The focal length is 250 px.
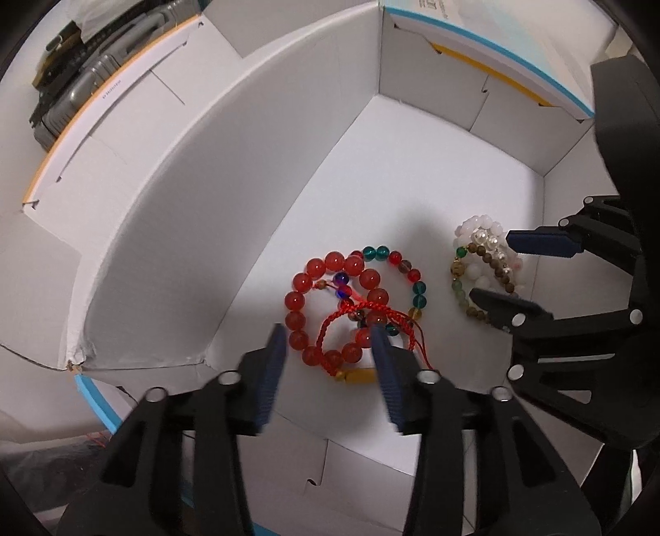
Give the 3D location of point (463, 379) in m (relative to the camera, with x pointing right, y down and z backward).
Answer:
(0.100, 0.080, -0.157)

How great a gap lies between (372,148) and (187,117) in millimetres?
232

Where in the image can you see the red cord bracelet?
(363, 318)

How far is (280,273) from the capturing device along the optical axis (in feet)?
0.61

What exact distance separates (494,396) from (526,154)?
267mm

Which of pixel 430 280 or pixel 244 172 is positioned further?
pixel 430 280

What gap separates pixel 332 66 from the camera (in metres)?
0.14

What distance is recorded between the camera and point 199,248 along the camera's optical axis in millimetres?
124

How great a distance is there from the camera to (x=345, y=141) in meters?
0.22

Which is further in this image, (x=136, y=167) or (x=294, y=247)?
(x=136, y=167)

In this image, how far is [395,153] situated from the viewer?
0.691ft

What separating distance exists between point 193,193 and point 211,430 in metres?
0.10

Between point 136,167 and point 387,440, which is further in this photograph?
point 136,167

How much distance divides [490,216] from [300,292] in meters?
0.18

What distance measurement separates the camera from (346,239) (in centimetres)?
19.1

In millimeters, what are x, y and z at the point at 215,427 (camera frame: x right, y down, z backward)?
(-31, 43, -55)

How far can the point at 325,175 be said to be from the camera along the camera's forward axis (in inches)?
8.17

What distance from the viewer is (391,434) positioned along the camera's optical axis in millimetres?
151
